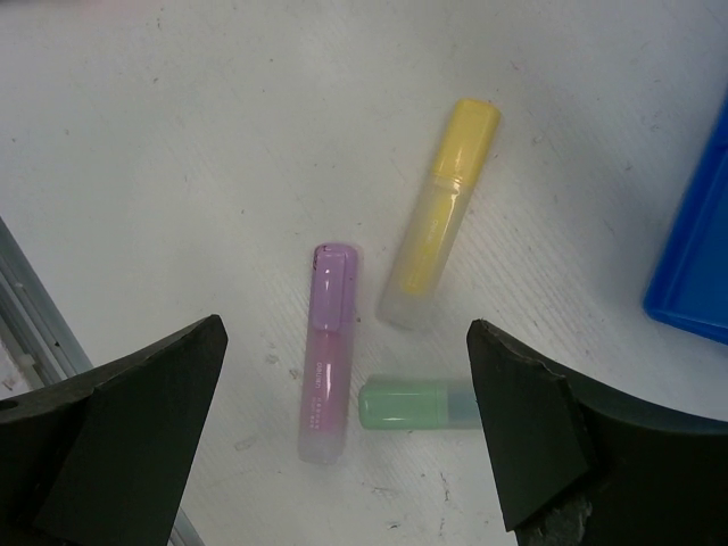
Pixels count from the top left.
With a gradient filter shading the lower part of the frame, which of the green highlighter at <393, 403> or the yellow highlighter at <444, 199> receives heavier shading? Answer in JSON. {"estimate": "the green highlighter"}
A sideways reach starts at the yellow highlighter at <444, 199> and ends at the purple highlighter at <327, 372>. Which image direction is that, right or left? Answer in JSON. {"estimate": "left"}
